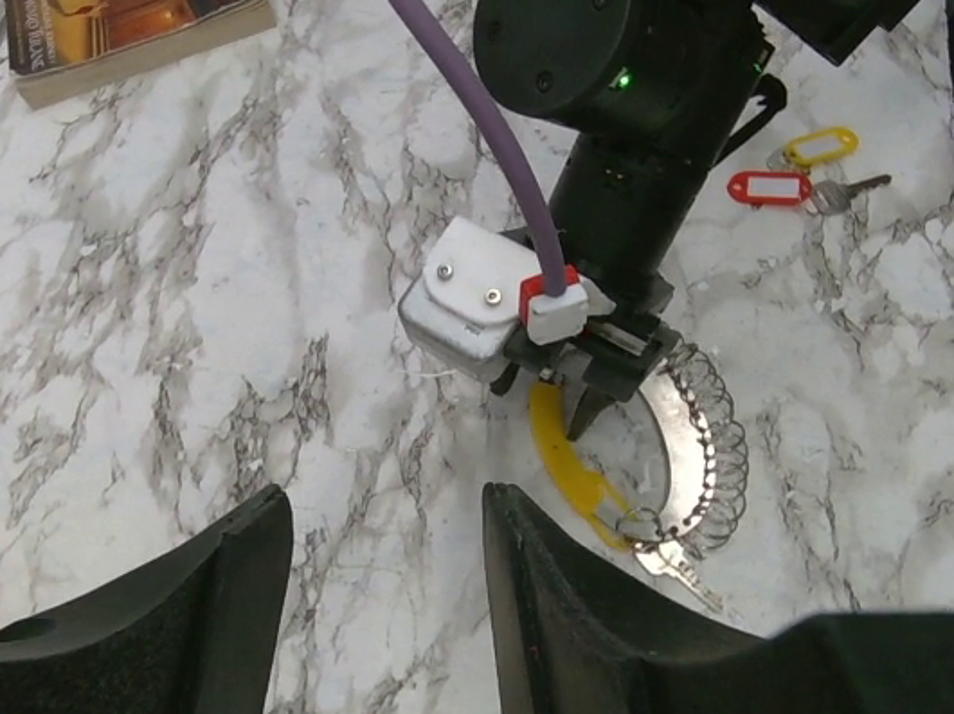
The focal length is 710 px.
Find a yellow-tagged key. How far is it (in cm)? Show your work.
Location: (836, 142)
Edges: (789, 158), (856, 135)
Apparent size = sqrt((856 - 789)^2 + (158 - 135)^2) = 71 px
Actual size ≈ 4.7 cm
Depth = focal length * actual size / apparent size = 710 * 4.7 / 71 = 47.0 cm
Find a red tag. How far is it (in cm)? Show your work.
Location: (751, 187)
Edges: (728, 188), (810, 188)
Apparent size = 810 - 728 = 82 px
Actual size ≈ 4.9 cm
Depth = focal length * actual size / apparent size = 710 * 4.9 / 82 = 42.4 cm
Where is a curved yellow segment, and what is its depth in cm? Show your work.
Location: (584, 484)
Edges: (531, 392), (624, 548)
Apparent size = sqrt((624 - 531)^2 + (548 - 392)^2) = 182 px
Actual size ≈ 10.1 cm
Depth = focal length * actual size / apparent size = 710 * 10.1 / 182 = 39.4 cm
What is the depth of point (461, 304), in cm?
23.8
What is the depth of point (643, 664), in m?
0.048
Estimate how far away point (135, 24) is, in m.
0.526
